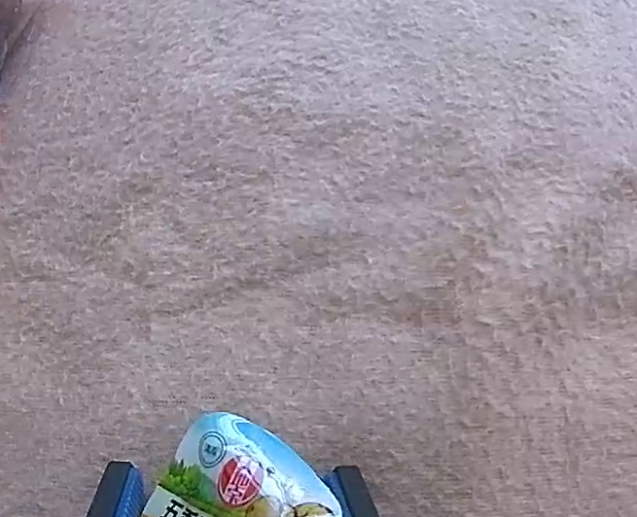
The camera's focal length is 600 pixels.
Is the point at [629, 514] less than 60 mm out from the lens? no
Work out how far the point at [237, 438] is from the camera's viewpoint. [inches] 4.1 in
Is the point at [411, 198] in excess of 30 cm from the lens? no
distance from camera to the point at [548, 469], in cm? 12.2 cm
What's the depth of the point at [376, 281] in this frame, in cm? 13.6 cm
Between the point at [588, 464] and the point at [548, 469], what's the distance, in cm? 1.1 cm
